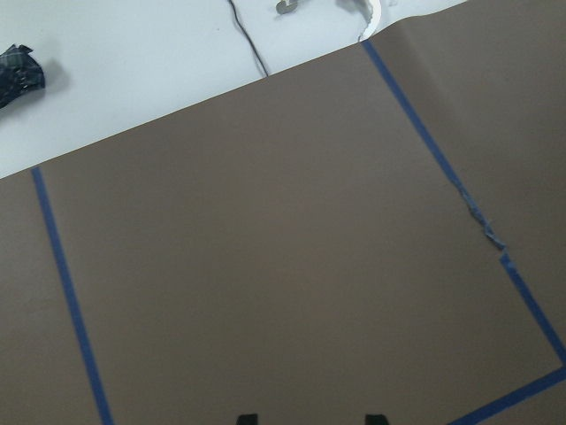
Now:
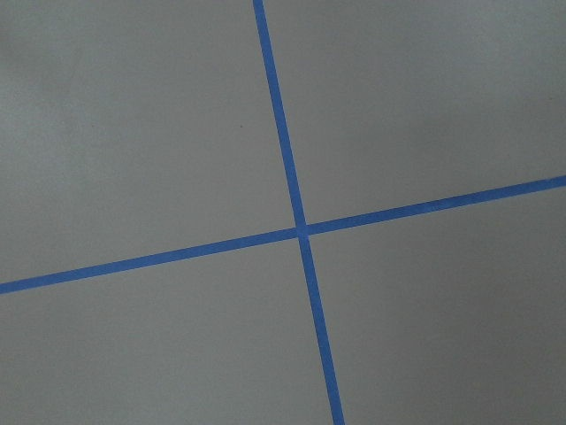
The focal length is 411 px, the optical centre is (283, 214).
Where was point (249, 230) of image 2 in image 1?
out of view
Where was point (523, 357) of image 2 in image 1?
out of view
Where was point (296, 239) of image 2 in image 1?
out of view
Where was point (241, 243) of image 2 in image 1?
out of view
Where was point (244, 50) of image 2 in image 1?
[62, 360]
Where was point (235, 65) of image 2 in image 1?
[54, 379]
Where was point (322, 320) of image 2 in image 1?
out of view
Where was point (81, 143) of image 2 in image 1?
out of view
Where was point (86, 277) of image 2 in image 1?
out of view
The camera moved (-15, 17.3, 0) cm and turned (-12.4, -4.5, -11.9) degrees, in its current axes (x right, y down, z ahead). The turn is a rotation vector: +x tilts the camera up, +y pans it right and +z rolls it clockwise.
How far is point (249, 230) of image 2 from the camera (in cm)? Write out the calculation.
Same point in image 1: out of view, so can't triangulate
Estimated depth ~ 39.5 cm
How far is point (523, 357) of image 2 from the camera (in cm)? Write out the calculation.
Same point in image 1: out of view, so can't triangulate
Estimated depth ~ 36.7 cm
